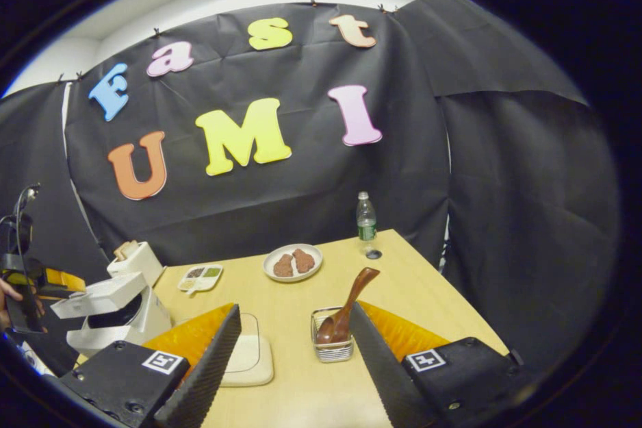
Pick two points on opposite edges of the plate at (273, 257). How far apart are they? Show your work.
Actual span: about 20.3 cm
Edges: (263, 262), (322, 262)
Span in pixels = 322 - 263 = 59 px
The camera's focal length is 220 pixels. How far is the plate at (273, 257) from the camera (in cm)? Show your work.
Distance from the camera = focal length * actual span / span in pixels = 220 * 20.3 / 59 = 75.7 cm
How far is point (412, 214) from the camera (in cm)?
90.2
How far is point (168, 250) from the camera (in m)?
0.91
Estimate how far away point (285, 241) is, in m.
0.93
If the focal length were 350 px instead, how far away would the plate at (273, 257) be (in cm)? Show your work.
Distance from the camera = focal length * actual span / span in pixels = 350 * 20.3 / 59 = 120.4 cm
